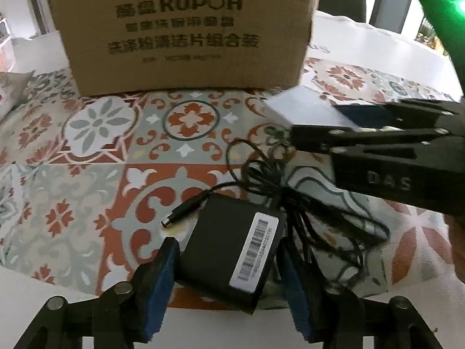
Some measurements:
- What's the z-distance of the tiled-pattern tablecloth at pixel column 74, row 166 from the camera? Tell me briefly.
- Approximately 17.1 centimetres.
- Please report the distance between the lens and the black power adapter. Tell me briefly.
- It's 10.5 centimetres away.
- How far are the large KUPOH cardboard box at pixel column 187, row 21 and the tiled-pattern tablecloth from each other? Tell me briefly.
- It comes to 15.1 centimetres.
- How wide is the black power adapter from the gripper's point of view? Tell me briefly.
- Just about 4.1 centimetres.
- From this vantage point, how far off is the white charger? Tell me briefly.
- About 17.6 centimetres from the camera.
